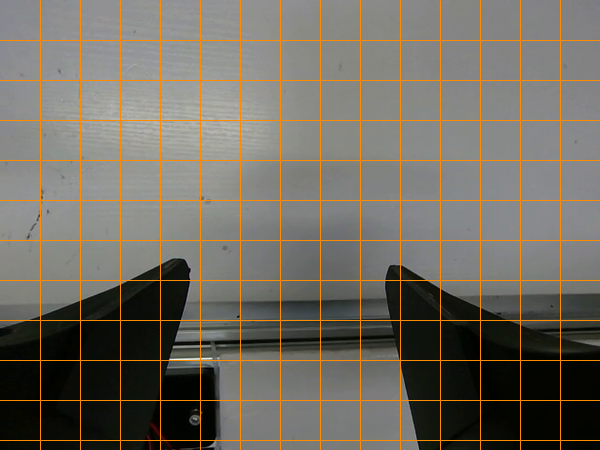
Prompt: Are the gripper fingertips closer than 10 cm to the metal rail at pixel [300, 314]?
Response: No.

